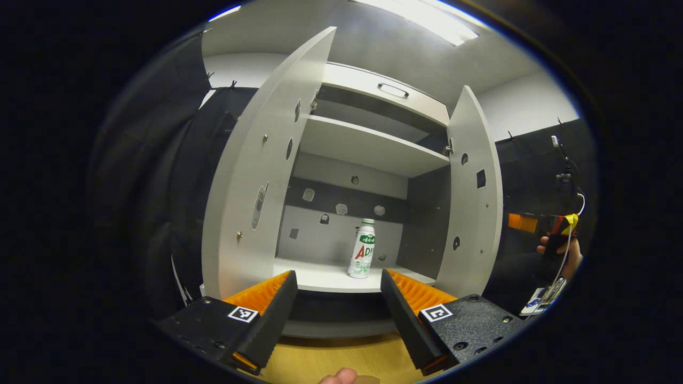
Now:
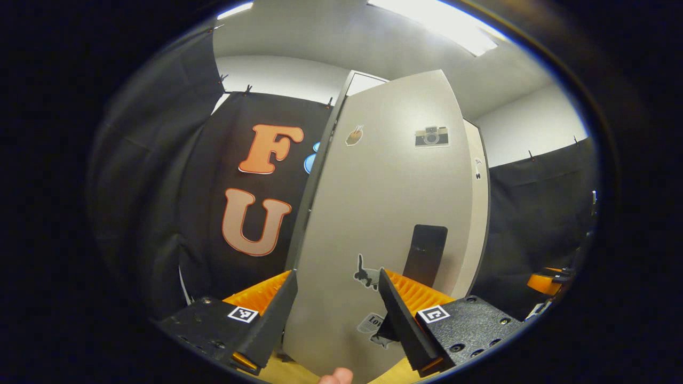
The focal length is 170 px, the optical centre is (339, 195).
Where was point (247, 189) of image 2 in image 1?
hidden
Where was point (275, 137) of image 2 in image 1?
hidden
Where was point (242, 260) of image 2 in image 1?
hidden
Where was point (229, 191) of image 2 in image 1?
hidden
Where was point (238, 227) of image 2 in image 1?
hidden
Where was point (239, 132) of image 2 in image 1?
[224, 125]
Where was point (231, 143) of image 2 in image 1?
[217, 135]
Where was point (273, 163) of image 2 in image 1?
hidden
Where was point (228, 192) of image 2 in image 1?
hidden
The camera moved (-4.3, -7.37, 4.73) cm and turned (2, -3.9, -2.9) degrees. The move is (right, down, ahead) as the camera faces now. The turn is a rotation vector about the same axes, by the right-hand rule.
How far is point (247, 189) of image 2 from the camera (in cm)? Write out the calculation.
In image 1: hidden, so can't triangulate
Estimated depth ≈ 68.4 cm
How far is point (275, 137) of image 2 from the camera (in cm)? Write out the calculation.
In image 1: hidden, so can't triangulate
Estimated depth ≈ 74.9 cm
